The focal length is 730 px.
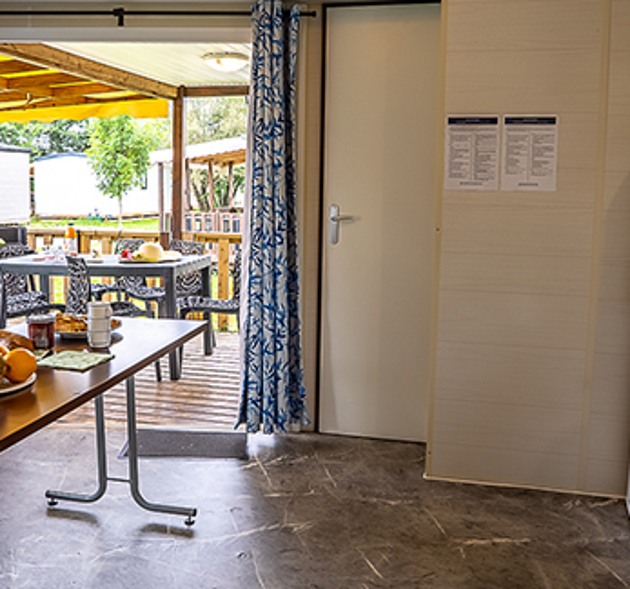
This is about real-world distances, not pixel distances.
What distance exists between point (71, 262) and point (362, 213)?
220cm

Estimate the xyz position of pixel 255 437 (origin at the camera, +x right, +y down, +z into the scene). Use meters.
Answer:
(-0.32, 0.75, 3.92)

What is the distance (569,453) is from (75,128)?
12330mm

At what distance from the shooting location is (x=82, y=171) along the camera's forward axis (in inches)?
361

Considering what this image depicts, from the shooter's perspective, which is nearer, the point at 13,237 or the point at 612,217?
the point at 612,217

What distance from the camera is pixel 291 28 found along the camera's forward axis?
3.56 metres

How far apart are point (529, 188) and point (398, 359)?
1.17 metres

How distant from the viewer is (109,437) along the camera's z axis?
3930 millimetres

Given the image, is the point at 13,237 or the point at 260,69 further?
the point at 13,237

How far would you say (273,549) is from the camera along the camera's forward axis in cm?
275

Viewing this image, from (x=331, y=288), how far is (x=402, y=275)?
38cm

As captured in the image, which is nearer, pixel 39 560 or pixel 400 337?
pixel 39 560

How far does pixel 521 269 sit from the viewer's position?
3.22 metres

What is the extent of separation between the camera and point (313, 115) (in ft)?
12.2

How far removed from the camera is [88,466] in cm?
346

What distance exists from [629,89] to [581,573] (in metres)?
1.88

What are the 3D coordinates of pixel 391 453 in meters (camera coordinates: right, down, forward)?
(0.38, 0.79, 3.75)

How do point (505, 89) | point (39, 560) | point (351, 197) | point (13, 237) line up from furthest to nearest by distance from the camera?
point (13, 237), point (351, 197), point (505, 89), point (39, 560)

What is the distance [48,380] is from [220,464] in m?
1.67

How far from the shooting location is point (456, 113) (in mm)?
3163

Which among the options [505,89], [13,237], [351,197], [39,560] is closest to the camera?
[39,560]

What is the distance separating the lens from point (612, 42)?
3003mm

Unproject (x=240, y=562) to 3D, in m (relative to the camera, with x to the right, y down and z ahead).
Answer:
(-0.27, 0.95, 2.66)
